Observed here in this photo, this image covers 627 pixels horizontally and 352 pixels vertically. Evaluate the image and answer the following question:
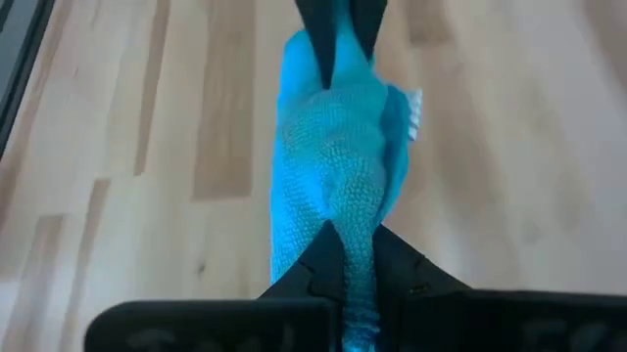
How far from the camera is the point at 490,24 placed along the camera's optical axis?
0.836 ft

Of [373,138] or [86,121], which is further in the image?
[86,121]

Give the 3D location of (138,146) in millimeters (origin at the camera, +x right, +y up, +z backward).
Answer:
(-146, 26, -263)

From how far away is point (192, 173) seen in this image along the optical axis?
0.246m

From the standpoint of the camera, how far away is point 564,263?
187 mm

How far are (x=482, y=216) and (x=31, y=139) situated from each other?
14.77 inches

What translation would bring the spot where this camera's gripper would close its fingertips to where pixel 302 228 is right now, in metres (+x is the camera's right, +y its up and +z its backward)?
(-0.015, 0.000, -0.007)

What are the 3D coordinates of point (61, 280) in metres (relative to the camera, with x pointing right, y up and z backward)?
(-0.185, -0.075, -0.230)

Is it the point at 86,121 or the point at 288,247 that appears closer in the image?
the point at 288,247

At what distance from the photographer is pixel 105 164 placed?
0.261m

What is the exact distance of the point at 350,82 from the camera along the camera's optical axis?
0.441ft

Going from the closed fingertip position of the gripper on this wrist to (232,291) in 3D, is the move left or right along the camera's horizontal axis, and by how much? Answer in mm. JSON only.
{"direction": "left", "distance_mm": 64}

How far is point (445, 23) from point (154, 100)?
256 mm

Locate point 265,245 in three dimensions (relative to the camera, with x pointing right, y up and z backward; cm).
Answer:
(-3.3, -4.7, -21.7)

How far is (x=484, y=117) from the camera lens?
22.7 cm

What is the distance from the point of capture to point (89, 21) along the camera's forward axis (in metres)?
0.330

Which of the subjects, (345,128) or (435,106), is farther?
(435,106)

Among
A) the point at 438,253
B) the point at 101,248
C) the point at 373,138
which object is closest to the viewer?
the point at 373,138

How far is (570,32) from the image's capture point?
0.241 metres

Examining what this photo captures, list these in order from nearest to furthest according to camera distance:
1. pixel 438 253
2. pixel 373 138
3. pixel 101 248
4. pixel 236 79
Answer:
pixel 373 138, pixel 438 253, pixel 101 248, pixel 236 79

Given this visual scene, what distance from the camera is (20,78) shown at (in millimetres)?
314

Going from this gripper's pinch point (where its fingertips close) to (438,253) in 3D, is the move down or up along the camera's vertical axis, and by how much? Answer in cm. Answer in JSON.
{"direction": "down", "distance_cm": 2.9}

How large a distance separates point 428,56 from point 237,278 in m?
0.221

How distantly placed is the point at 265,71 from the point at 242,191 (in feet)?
0.352

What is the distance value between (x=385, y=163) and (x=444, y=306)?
8.1 centimetres

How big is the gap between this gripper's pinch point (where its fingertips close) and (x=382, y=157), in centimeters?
3.2

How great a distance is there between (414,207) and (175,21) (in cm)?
28.5
